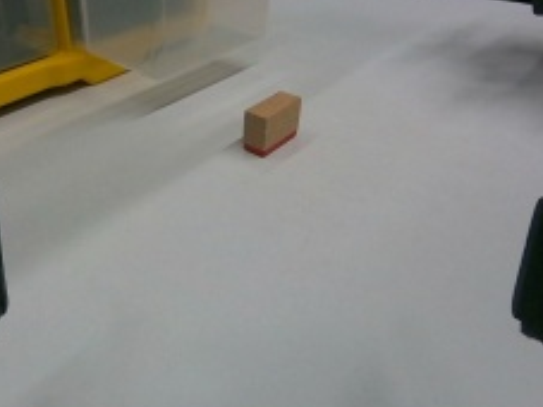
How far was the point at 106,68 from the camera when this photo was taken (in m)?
0.359

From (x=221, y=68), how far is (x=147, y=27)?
0.349 ft

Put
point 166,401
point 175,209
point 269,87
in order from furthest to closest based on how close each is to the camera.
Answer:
point 269,87, point 175,209, point 166,401

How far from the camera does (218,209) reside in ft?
0.825

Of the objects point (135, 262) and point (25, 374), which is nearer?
point (25, 374)

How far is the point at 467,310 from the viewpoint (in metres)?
0.213

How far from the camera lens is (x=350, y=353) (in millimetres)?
190

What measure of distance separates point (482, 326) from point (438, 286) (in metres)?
0.023

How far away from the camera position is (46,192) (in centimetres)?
25.2

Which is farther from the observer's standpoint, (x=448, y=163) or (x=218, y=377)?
(x=448, y=163)

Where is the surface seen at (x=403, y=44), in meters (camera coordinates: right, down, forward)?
(0.111, -0.137, 0.459)

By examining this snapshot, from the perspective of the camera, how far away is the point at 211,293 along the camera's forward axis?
0.678ft

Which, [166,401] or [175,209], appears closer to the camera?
[166,401]

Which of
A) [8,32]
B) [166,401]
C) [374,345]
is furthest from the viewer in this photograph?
[8,32]

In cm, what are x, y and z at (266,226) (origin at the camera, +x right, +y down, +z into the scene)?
(-0.3, 1.1, 24.4)

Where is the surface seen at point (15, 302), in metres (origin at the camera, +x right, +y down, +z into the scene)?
(-0.100, 0.039, 0.193)

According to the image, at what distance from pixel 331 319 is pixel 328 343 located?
1.2cm

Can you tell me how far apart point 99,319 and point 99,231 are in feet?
0.176

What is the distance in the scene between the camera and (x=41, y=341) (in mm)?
180

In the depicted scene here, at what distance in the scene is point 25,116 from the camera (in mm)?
315

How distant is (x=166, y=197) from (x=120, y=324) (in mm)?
83

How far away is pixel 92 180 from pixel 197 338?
0.118 metres

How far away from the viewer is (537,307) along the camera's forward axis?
93 mm
